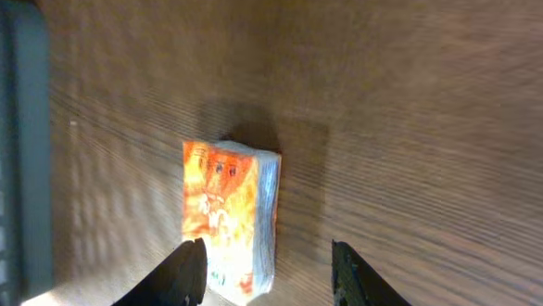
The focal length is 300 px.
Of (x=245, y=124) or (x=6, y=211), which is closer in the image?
(x=245, y=124)

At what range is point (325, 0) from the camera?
13.5 cm

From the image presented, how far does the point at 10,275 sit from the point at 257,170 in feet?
1.073

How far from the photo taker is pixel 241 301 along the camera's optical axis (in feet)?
0.476

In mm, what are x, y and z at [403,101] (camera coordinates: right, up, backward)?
(53, 21, -123)

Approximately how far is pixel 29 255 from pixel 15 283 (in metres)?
0.029

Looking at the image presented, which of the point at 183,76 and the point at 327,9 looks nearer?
the point at 327,9

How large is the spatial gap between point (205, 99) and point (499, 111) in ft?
0.465

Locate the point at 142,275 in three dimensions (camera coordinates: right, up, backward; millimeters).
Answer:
(-104, -99, -238)

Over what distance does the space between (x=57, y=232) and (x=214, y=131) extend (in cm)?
26.1

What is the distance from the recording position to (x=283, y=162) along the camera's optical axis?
0.512 ft

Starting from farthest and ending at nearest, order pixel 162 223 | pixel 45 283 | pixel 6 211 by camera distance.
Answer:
pixel 45 283
pixel 6 211
pixel 162 223

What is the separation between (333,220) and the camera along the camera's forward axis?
0.145 m

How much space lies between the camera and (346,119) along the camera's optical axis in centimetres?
13.6

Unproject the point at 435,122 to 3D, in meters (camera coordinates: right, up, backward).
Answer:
(0.063, 0.012, -0.118)

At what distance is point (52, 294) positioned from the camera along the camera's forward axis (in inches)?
13.57

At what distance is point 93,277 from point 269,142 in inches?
9.71

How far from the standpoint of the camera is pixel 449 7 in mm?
111

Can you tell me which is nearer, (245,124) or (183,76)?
(245,124)

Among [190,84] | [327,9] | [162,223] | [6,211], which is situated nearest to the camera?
[327,9]

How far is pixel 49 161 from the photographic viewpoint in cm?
30.3

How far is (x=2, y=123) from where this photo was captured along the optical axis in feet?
0.852
